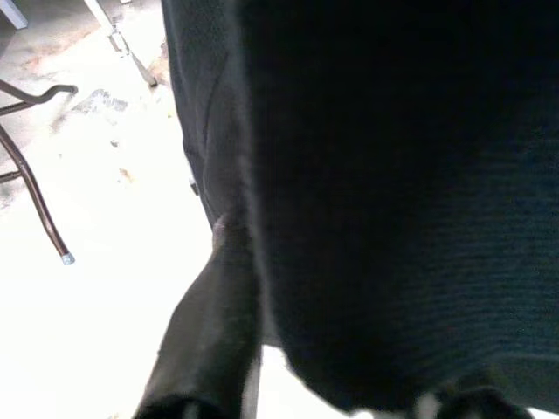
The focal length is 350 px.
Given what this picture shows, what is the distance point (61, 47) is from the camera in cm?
108.1

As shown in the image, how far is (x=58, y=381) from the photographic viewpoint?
27.13 inches

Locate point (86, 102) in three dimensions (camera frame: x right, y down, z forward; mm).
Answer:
(-537, -311, 973)

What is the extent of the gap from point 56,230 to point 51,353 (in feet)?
0.832

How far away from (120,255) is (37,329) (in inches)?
8.76

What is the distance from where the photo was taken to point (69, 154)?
2.957ft

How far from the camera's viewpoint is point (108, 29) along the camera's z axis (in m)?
0.675

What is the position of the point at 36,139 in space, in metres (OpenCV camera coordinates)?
(-0.648, -0.200, 0.932)

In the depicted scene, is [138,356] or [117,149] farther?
[117,149]

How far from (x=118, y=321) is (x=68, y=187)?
0.372 metres

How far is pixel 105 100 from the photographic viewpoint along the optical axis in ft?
3.185

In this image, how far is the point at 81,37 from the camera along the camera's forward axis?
109.5 centimetres

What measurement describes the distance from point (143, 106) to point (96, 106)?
13.6cm

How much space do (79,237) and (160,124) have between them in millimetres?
347

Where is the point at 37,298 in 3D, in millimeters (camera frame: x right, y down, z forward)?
(-524, 185, 762)

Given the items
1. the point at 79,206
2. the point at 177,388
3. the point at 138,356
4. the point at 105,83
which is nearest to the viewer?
the point at 177,388

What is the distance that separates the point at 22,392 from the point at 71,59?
0.905 m

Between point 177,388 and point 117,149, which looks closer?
point 177,388

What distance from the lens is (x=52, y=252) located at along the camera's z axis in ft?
2.639

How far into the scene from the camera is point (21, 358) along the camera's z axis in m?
0.713

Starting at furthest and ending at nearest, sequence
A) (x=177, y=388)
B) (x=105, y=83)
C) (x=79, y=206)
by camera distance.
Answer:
(x=105, y=83) → (x=79, y=206) → (x=177, y=388)

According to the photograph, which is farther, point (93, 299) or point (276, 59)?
point (93, 299)

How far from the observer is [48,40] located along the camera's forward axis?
110.0cm
